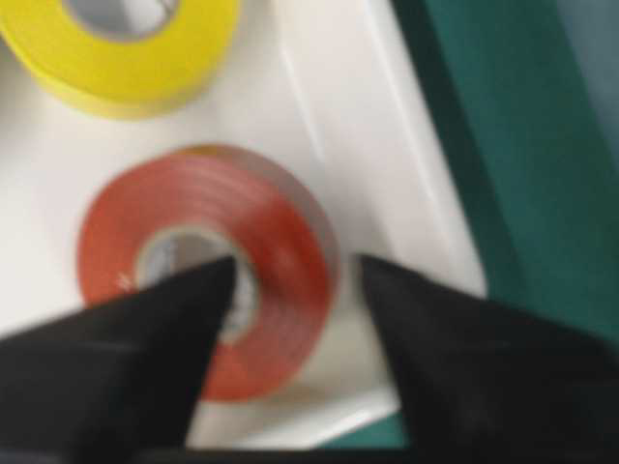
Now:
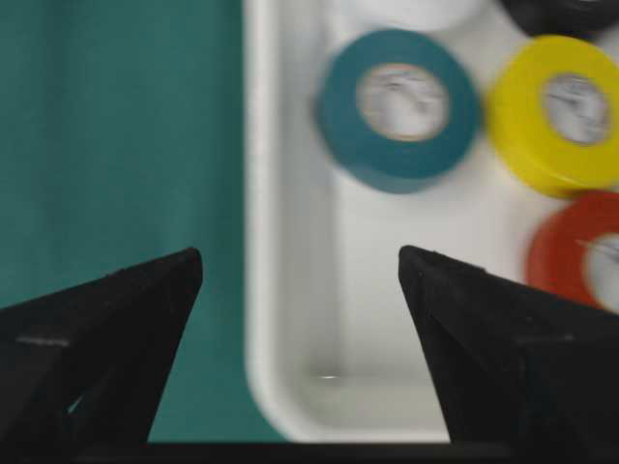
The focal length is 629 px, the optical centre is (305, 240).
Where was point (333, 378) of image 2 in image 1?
out of view
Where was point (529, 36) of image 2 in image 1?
out of view
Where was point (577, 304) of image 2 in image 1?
on the gripper
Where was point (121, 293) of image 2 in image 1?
on the gripper
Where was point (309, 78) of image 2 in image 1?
out of view
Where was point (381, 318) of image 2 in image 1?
out of view
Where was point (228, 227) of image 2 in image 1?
out of view
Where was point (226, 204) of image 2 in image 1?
out of view
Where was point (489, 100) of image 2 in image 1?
out of view
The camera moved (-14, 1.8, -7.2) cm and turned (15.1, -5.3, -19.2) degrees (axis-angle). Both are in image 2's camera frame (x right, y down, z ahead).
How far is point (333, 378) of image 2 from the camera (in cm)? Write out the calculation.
In image 1: out of view, so can't triangulate
Estimated depth ≈ 24.7 cm
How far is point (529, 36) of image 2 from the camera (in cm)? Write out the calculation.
In image 1: out of view, so can't triangulate
Estimated depth ≈ 30.7 cm
